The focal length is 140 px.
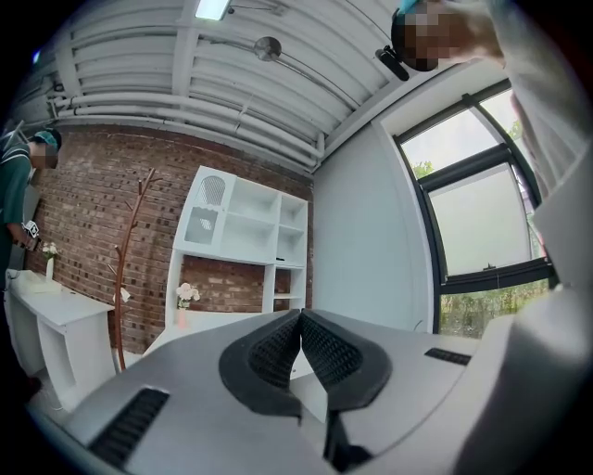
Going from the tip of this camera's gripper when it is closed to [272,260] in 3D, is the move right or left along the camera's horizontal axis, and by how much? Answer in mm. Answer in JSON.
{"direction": "left", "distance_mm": 205}

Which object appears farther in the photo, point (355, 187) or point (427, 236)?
point (355, 187)

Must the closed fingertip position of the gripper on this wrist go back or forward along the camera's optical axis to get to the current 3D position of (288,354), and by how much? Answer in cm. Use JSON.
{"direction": "back", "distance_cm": 2.5}

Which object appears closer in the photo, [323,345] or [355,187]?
[323,345]

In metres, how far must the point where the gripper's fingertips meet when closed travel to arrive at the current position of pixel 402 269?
1.022

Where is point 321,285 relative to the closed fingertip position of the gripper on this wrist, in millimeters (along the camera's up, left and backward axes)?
(-466, -256, -1371)

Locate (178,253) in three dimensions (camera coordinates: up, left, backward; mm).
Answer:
(-112, 847, -818)

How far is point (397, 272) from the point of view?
85.0 centimetres

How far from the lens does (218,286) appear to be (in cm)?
109.8

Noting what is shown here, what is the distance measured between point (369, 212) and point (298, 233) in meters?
0.678

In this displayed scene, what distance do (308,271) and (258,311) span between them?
700mm

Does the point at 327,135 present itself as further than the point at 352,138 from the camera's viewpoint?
Yes

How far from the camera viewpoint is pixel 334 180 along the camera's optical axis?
162.4 cm

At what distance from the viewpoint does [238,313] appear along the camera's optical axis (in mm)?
1125

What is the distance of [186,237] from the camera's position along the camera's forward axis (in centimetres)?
79.1

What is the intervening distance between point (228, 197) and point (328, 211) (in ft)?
3.589

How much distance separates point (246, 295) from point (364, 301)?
1.035m

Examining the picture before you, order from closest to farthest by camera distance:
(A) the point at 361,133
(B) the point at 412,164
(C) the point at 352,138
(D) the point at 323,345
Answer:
(D) the point at 323,345 → (B) the point at 412,164 → (A) the point at 361,133 → (C) the point at 352,138

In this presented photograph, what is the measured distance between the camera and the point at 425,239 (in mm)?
807

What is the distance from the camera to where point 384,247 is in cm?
97.7

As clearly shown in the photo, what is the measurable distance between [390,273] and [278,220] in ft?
3.222

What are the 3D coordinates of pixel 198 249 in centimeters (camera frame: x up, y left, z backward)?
(-7.4, 65.3, -81.3)

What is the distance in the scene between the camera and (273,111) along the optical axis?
4.435 feet

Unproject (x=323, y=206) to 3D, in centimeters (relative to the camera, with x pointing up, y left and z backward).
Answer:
(39.6, -32.6, -171.9)

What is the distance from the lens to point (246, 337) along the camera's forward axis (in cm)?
6.5

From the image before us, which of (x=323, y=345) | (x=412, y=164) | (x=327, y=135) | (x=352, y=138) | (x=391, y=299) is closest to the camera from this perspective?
(x=323, y=345)

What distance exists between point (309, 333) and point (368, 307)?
1.146 meters
